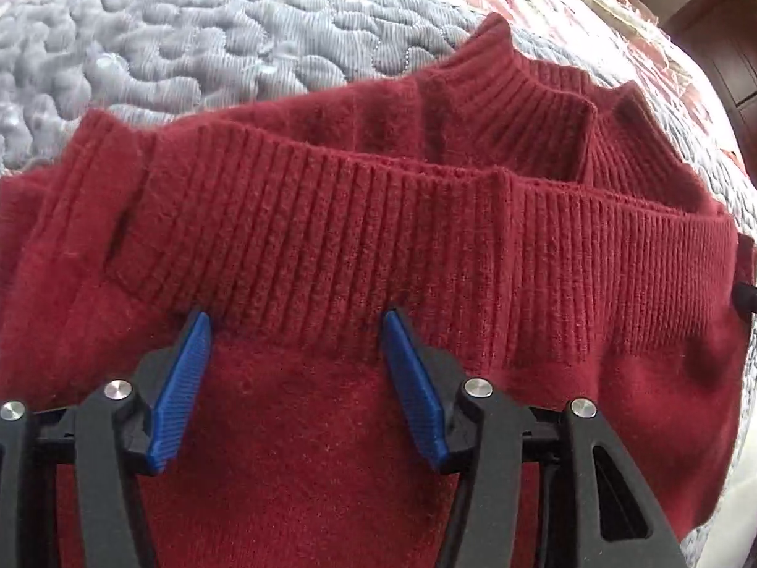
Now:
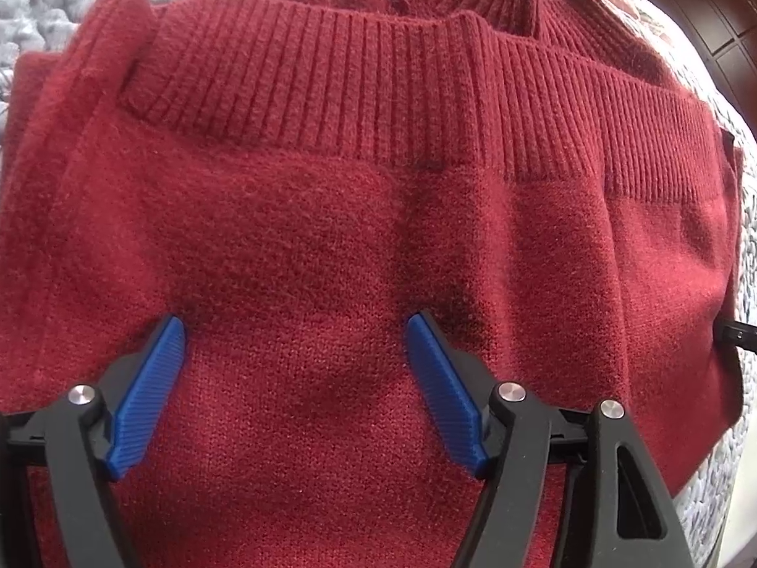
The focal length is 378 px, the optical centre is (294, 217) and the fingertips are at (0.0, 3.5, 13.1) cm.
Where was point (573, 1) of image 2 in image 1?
[624, 117]
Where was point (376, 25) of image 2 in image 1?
[401, 183]
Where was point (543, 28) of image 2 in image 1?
[588, 166]
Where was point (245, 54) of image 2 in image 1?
[246, 228]
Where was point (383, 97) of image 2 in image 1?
[395, 287]
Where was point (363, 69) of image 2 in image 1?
[378, 250]
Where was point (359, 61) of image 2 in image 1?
[376, 239]
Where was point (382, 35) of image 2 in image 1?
[405, 199]
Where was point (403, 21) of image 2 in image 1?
[432, 174]
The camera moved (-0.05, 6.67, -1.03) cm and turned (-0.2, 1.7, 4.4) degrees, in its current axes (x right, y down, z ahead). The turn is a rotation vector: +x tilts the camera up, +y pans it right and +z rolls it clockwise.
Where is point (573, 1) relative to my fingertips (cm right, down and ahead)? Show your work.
Same point in image 1: (624, 117)
Lens distortion: too large to triangulate
Estimated depth ≈ 15.6 cm
Right of the camera ≈ 17.2 cm
Down from the camera ≈ -13.2 cm
Offset = (right, down, depth) − fingertips = (17.2, -13.2, 15.6) − (0.0, 3.5, 13.1) = (17.2, -16.7, 2.5) cm
Between the fingers? no
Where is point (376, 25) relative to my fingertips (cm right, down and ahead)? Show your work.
Same point in image 1: (401, 183)
Lens distortion: too large to triangulate
Estimated depth ≈ 14.2 cm
Right of the camera ≈ 3.5 cm
Down from the camera ≈ -8.1 cm
Offset = (right, down, depth) − fingertips = (3.5, -8.1, 14.2) − (0.0, 3.5, 13.1) = (3.5, -11.6, 1.1) cm
Between the fingers? no
